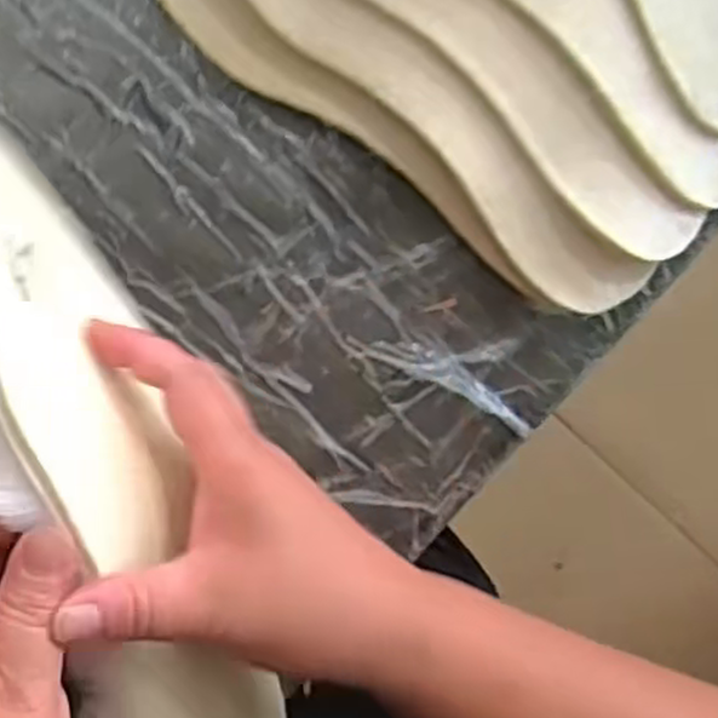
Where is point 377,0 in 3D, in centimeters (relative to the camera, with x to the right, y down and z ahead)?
(0.7, -15.5, 38.9)

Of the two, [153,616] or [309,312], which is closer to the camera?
[153,616]

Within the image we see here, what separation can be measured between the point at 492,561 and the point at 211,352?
3.191 ft

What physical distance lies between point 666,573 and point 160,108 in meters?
1.049

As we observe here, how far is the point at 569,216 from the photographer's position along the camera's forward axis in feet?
1.338

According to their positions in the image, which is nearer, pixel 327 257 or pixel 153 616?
pixel 153 616

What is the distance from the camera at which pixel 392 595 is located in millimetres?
308

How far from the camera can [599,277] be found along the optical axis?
417mm

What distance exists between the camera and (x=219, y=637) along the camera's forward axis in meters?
0.286

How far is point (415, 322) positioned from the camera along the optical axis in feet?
1.409

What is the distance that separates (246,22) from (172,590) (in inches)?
9.82

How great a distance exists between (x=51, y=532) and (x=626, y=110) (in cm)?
29.2

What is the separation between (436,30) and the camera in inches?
15.46

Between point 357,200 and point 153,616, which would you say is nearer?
point 153,616

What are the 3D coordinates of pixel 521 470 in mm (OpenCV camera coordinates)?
(208, 145, 1276)

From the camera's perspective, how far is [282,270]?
419 millimetres

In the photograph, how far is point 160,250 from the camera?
0.407m

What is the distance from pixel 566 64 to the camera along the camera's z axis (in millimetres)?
395

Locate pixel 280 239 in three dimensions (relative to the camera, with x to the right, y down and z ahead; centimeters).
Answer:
(-3.7, -5.6, 41.8)

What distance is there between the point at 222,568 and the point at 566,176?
0.742 ft

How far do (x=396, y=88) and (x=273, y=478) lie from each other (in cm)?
18.6
